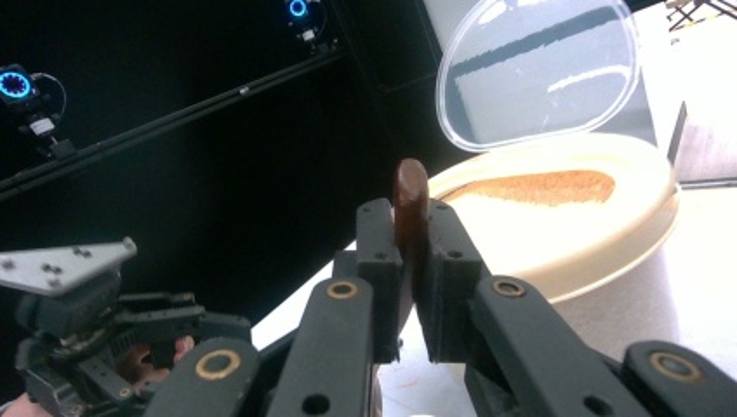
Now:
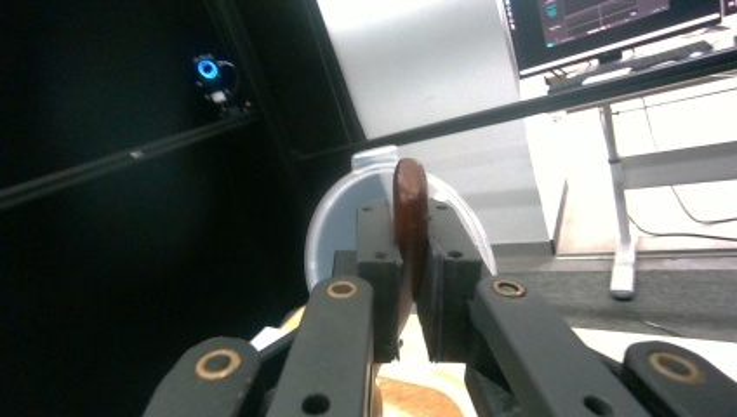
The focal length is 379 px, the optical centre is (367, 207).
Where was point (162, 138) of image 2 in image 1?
[263, 76]
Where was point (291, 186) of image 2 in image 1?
[379, 120]
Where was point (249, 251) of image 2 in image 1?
[343, 183]
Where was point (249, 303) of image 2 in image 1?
[346, 231]
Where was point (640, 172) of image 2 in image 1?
out of view
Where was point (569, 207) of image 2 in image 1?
[687, 133]
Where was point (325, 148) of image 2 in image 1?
[412, 79]
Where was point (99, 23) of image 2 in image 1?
out of view
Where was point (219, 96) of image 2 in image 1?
[309, 34]
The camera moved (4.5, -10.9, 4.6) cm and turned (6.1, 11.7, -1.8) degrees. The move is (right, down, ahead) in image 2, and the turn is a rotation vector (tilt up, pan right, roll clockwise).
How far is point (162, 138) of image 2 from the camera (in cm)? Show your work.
In image 1: (263, 76)
Lens distortion: small
Corrected for the turn = (263, 76) rotated by (-6.1, -11.7, 1.8) degrees = (182, 107)
Parallax in y = 107 - 138 = -31 px
Pixels from centre = 107 - 207 = -100 px
Depth = (focal length × move down - pixels from centre × move ahead) / parallax = (379 × (-10.9) - (-100) × 4.6) / (-31) = (-4131.1 - (-460)) / (-31) = -3671.1 / (-31) = 118.4 cm
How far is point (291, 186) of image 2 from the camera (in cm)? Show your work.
In image 1: (379, 120)
Lens distortion: small
Corrected for the turn = (379, 120) rotated by (-6.1, -11.7, 1.8) degrees = (303, 160)
Parallax in y = 160 - 186 = -26 px
Pixels from centre = 160 - 207 = -47 px
Depth = (focal length × move down - pixels from centre × move ahead) / parallax = (379 × (-10.9) - (-47) × 4.6) / (-26) = (-4131.1 - (-216.2)) / (-26) = -3914.9 / (-26) = 150.6 cm
